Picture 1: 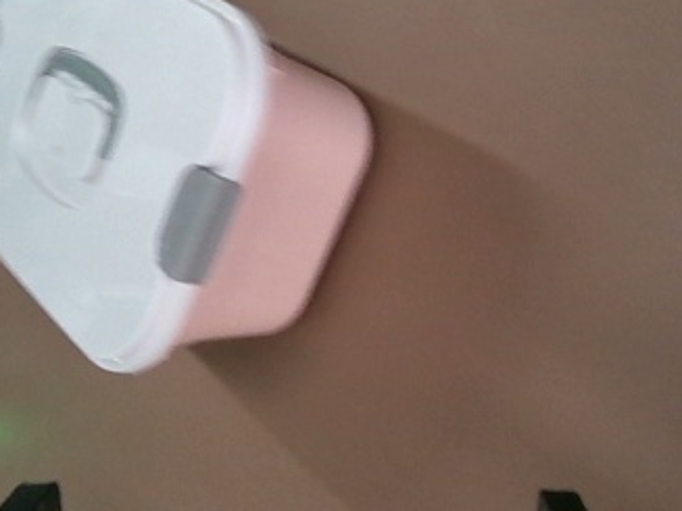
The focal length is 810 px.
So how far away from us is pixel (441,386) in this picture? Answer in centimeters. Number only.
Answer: 51.8
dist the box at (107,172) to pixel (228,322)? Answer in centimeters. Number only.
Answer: 12.3
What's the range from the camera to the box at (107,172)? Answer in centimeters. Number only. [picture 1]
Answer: 51.4
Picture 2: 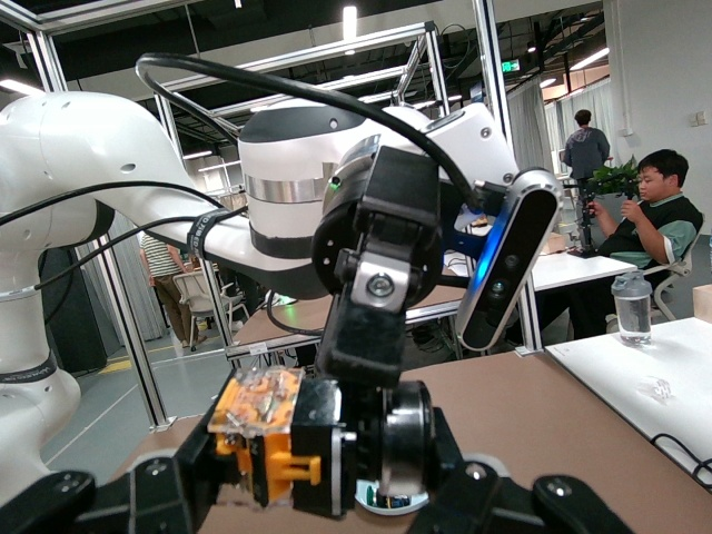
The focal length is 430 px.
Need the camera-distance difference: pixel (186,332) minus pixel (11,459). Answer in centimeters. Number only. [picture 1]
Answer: -34.7
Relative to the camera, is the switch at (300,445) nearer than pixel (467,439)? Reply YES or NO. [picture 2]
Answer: YES
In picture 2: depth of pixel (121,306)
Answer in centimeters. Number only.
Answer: 124.3
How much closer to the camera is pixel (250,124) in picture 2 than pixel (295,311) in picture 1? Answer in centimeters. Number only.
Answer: 27.2
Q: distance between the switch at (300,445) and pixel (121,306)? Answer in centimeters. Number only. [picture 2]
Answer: 131.2
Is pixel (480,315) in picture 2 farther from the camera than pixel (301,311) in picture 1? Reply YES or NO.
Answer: NO
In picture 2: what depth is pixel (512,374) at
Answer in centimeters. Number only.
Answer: 116.4
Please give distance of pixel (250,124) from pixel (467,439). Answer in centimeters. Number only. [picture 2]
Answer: 83.1
